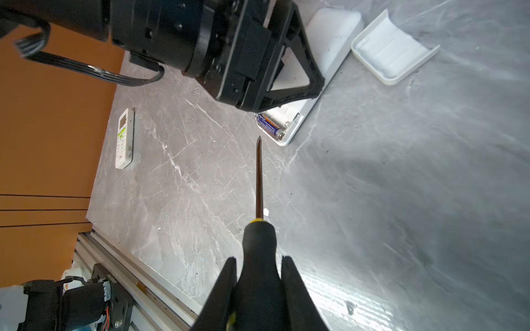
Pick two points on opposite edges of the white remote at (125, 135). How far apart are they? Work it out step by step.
Physical size ≈ 14.5 cm
Opposite edges: (123, 168), (127, 108)
Size in the image = √((127 - 123)² + (168 - 108)²) = 60 px
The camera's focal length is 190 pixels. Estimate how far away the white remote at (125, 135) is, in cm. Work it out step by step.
Depth = focal length · physical size / size in the image = 190 · 14.5 / 60 = 45.9 cm
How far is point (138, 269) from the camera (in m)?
0.349
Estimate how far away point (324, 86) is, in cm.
18.3
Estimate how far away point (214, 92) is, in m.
0.116
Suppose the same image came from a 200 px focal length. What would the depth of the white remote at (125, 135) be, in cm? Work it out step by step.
Depth = focal length · physical size / size in the image = 200 · 14.5 / 60 = 48.3 cm
